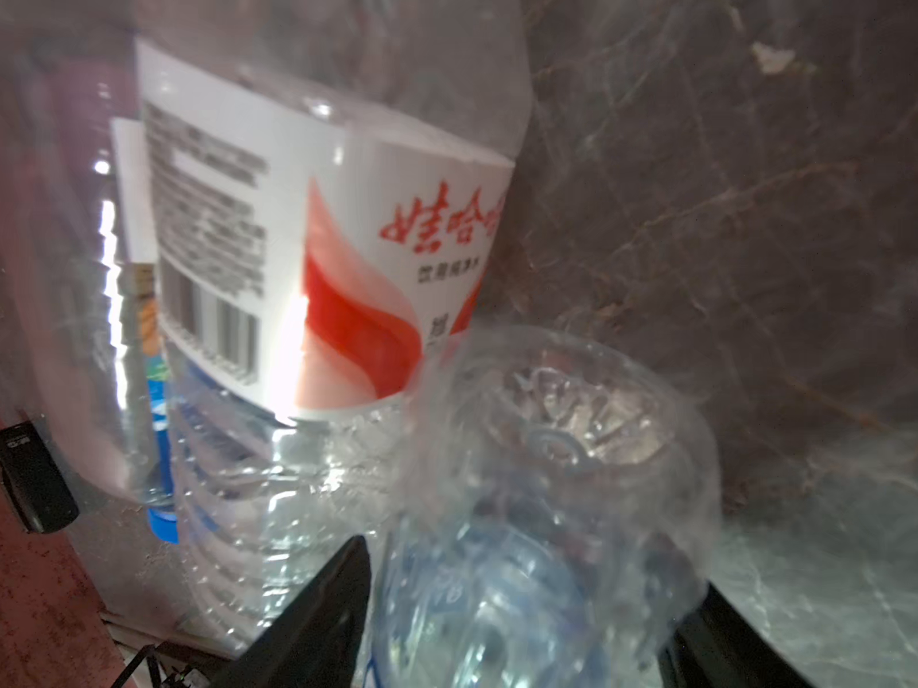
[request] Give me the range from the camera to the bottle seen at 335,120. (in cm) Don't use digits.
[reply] Five centimetres
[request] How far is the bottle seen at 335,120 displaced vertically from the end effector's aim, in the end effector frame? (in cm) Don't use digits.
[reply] Nine centimetres up
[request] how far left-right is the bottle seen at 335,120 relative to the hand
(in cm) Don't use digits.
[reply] Two centimetres left
